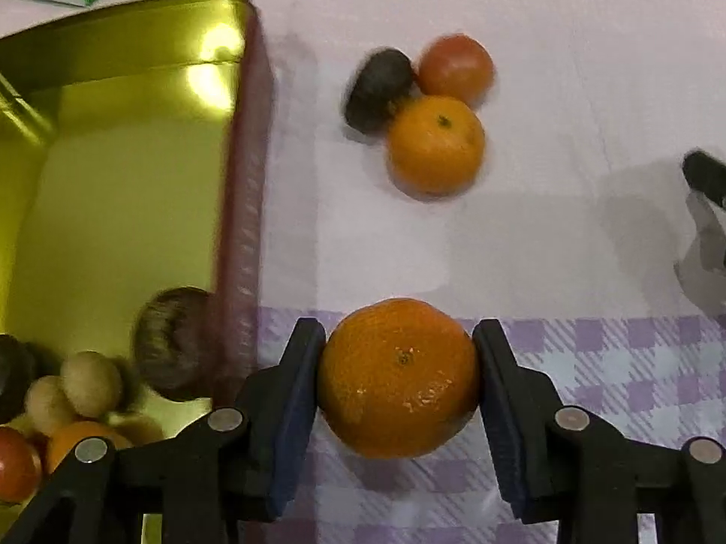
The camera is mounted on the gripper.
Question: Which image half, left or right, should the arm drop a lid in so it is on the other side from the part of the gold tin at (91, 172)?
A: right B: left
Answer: A

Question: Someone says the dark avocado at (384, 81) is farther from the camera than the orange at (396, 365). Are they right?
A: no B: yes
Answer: B

